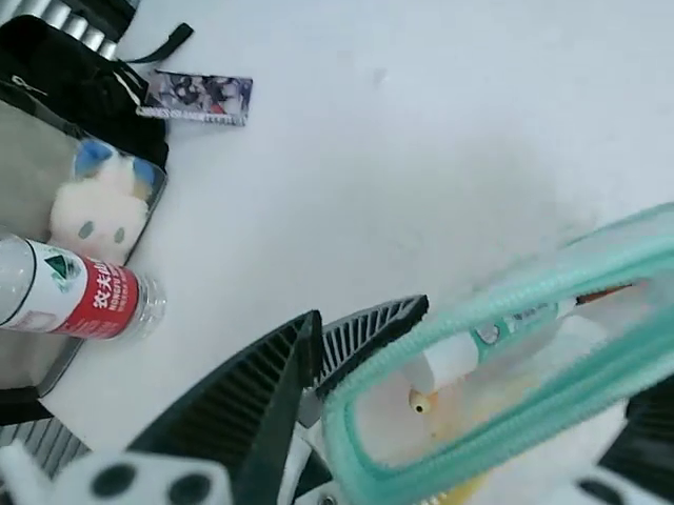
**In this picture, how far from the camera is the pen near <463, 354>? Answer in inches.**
6.7 inches

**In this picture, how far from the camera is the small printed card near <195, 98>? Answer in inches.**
17.2 inches

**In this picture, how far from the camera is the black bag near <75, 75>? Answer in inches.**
15.1 inches

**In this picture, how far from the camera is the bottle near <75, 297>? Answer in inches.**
13.1 inches

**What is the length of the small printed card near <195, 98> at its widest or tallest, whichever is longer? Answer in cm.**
9.3 centimetres

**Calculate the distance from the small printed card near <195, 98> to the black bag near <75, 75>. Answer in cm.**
9.6 centimetres

